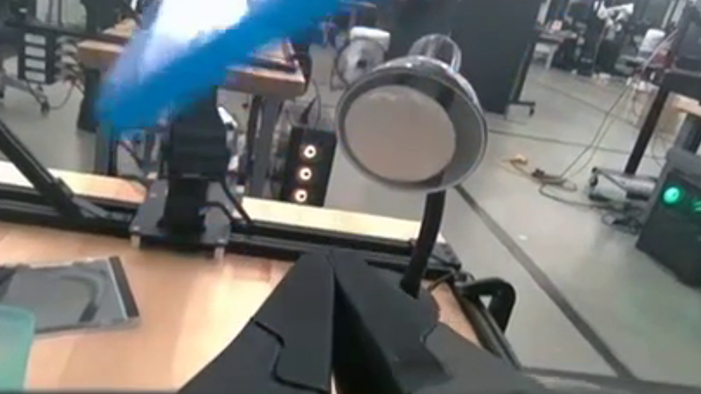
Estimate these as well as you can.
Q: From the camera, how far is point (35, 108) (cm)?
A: About 323.0 centimeters.
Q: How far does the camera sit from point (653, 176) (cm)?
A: About 453.7 centimeters.
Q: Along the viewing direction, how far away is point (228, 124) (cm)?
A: About 67.5 centimeters.
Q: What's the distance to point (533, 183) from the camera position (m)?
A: About 4.551 meters.
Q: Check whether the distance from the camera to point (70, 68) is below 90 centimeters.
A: No.
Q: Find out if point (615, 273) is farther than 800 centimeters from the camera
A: No.
